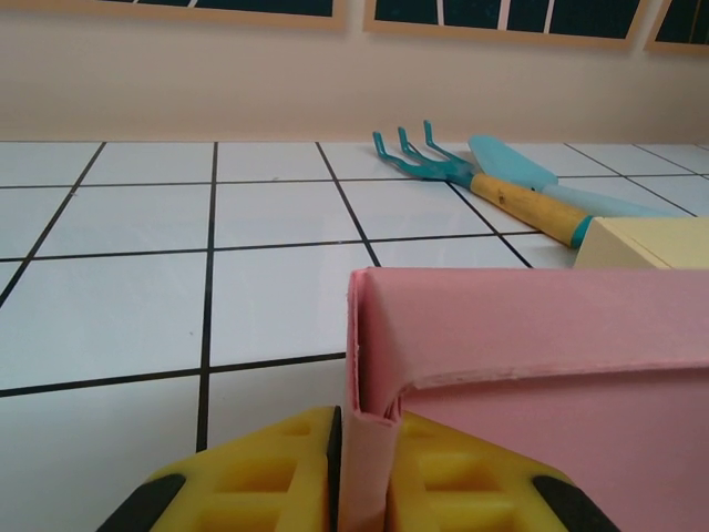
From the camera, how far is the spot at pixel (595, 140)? 56.4 cm
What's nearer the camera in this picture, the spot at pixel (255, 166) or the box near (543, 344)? the box near (543, 344)
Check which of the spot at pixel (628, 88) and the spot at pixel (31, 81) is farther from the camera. the spot at pixel (628, 88)
